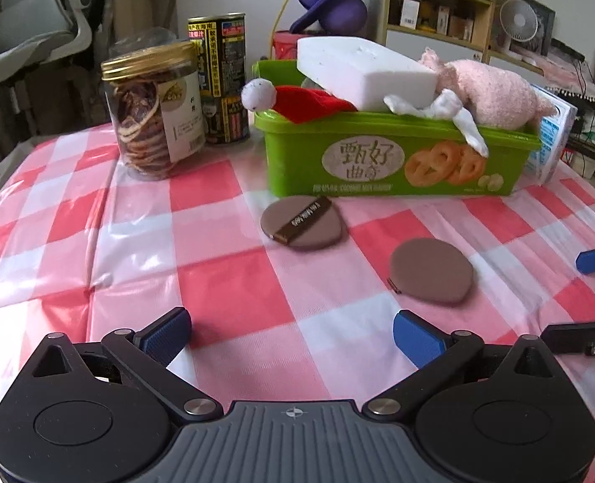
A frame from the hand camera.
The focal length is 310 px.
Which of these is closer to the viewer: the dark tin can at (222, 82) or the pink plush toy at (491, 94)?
The pink plush toy.

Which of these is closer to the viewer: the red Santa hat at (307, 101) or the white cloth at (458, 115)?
The red Santa hat.

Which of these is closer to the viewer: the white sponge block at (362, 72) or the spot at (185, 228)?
The white sponge block at (362, 72).

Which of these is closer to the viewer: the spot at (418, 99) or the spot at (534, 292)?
The spot at (534, 292).

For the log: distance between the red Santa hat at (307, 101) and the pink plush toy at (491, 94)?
Roughly 5.8 in.

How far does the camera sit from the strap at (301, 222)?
Roughly 7.7 in.

